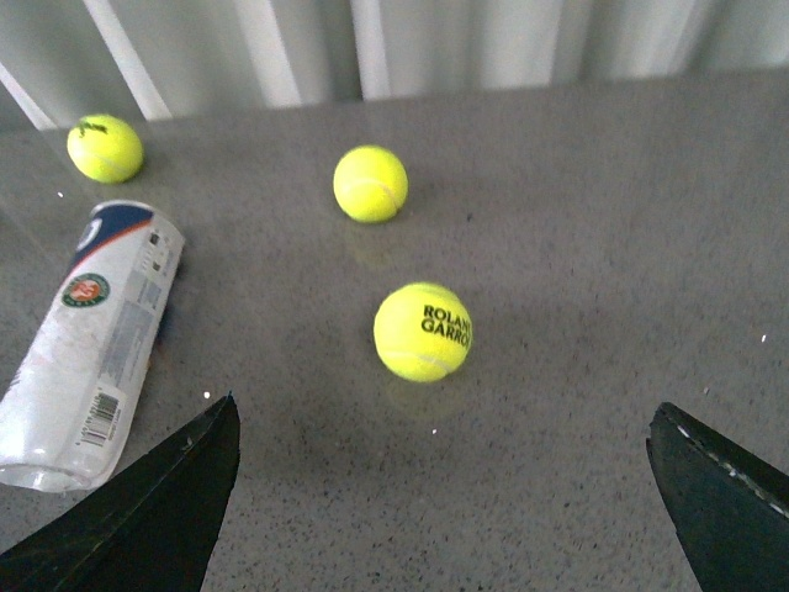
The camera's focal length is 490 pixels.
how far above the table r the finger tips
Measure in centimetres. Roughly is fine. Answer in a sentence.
The fingertips are 22 cm off the table.

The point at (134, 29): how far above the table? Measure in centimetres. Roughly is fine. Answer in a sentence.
Measured up from the table, the point at (134, 29) is at 11 cm.

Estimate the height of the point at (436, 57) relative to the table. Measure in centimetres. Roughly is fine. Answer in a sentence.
The point at (436, 57) is 4 cm above the table.

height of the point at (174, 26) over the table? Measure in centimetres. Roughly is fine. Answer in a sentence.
The point at (174, 26) is 10 cm above the table.

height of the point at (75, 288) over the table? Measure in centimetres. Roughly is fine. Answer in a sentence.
The point at (75, 288) is 8 cm above the table.

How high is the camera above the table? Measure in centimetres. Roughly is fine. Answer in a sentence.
The lens's height over the table is 32 cm.

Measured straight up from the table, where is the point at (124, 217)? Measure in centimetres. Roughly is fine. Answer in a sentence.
The point at (124, 217) is 7 cm above the table.

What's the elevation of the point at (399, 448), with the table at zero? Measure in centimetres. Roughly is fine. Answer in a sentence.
Relative to the table, the height of the point at (399, 448) is 0 cm.

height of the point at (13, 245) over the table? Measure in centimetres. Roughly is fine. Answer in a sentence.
Relative to the table, the height of the point at (13, 245) is 0 cm.

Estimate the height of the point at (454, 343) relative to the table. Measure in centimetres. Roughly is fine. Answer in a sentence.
Measured up from the table, the point at (454, 343) is at 5 cm.

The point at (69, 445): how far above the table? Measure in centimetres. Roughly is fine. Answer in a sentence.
Relative to the table, the height of the point at (69, 445) is 6 cm.

